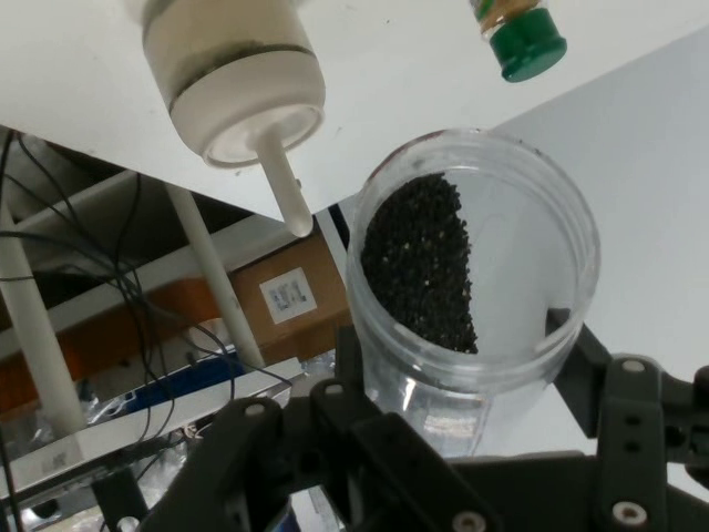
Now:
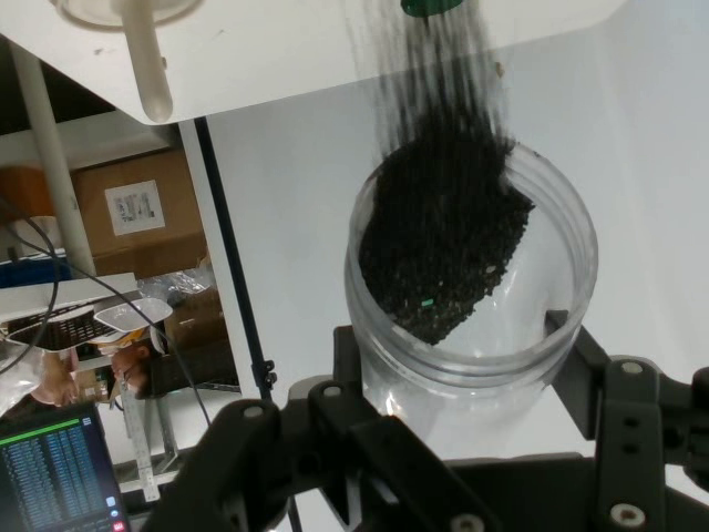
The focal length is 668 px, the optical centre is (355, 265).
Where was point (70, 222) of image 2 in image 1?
[234, 320]
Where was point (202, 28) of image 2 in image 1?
[322, 131]
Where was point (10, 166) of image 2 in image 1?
[177, 280]
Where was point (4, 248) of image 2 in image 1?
[183, 354]
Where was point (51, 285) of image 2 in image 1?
[228, 382]
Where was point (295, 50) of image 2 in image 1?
[408, 128]
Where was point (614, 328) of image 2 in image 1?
out of view
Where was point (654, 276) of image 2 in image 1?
out of view
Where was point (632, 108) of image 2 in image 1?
out of view
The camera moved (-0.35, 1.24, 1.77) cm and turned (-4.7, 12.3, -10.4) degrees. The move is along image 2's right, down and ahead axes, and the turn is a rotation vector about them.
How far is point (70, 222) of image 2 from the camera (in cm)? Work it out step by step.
Match in image 1: (234, 320)
Lens distortion: small
Without the rotation = (234, 320) rotated by (4.7, -12.3, 10.4) degrees = (75, 229)
Shift in y = 229 - 222 = 7 px, too small to triangulate
Depth ≈ 112.2 cm
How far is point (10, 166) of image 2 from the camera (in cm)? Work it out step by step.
Match in image 1: (177, 280)
Lens distortion: small
Without the rotation = (177, 280) rotated by (4.7, -12.3, 10.4) degrees = (17, 175)
Shift in y = 175 - 166 = 9 px, too small to triangulate
Depth ≈ 121.0 cm
